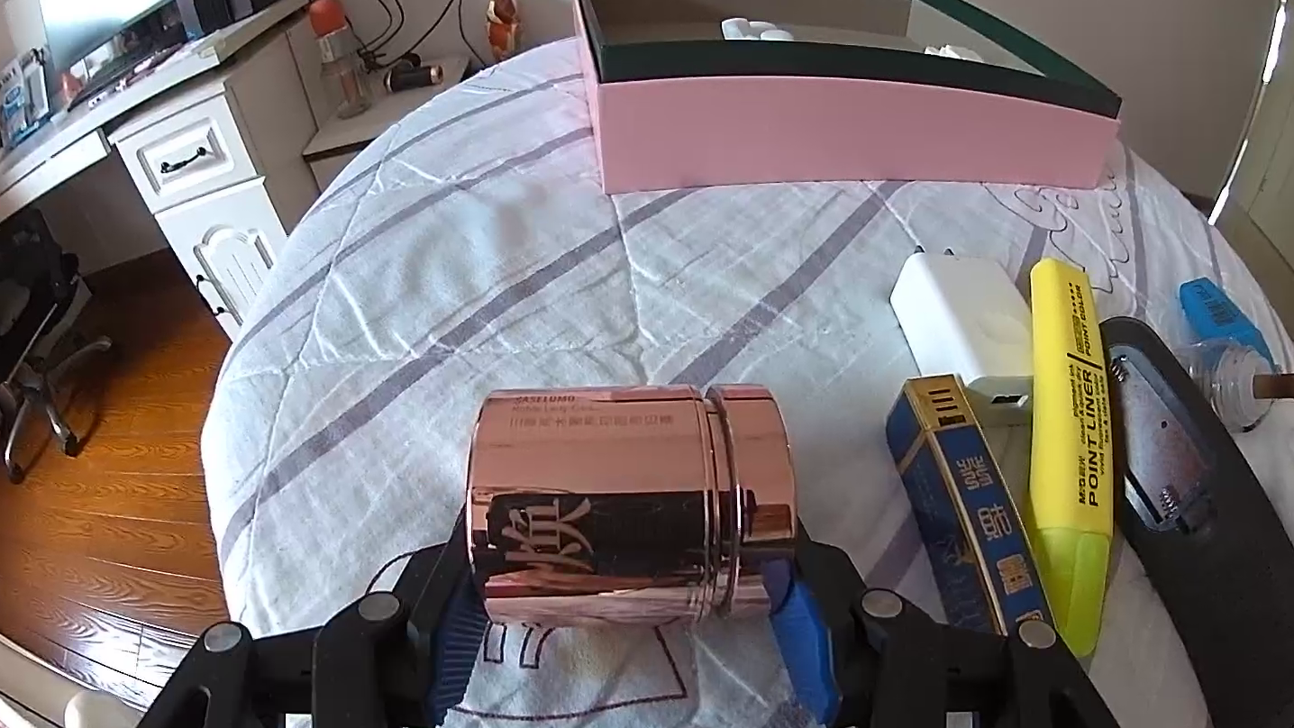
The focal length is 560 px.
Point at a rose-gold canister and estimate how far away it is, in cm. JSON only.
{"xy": [607, 504], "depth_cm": 8.4}
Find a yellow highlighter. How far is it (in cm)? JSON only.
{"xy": [1073, 479], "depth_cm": 9.2}
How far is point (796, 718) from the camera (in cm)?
8.7
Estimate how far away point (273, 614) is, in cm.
10.2
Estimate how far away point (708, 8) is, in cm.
35.2
